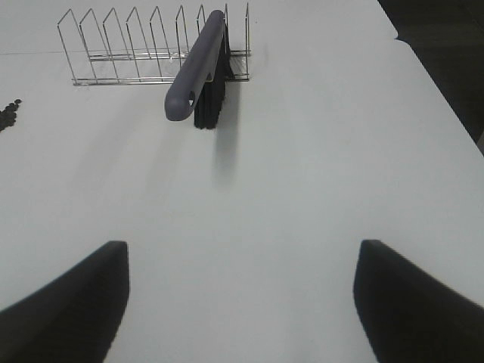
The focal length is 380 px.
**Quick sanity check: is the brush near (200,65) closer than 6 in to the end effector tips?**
no

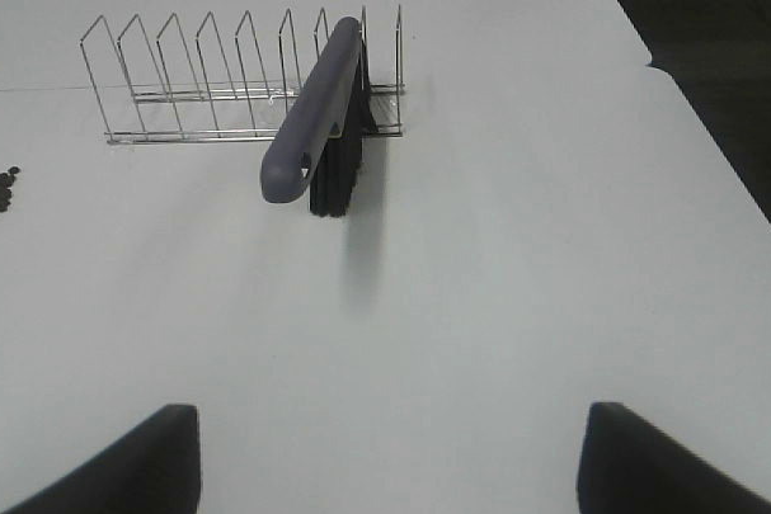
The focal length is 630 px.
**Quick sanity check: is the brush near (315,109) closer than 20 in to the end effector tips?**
yes

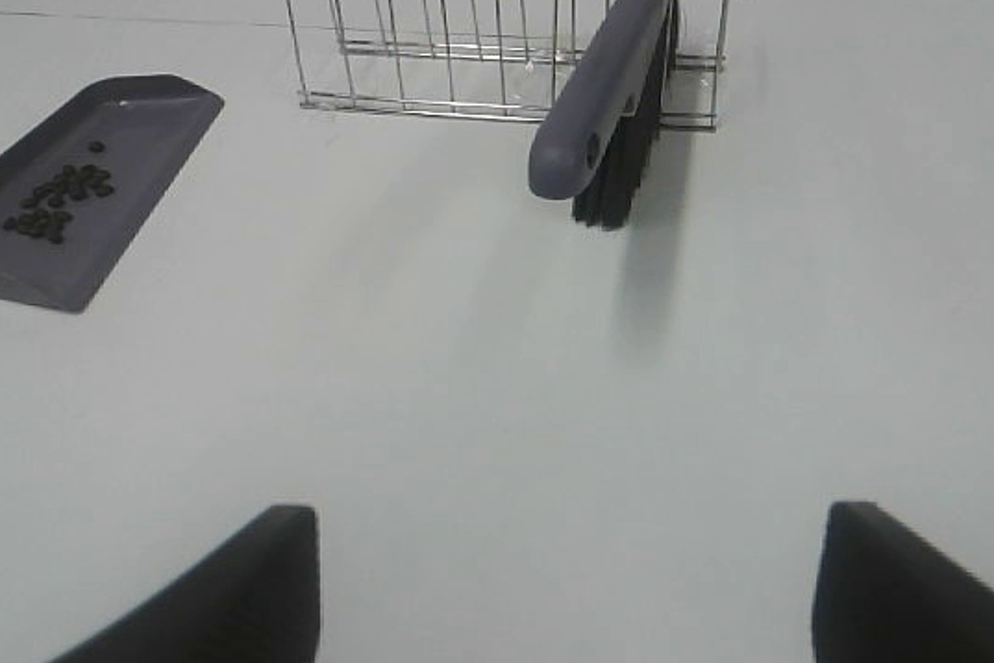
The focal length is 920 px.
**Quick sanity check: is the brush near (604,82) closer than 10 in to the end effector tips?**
no

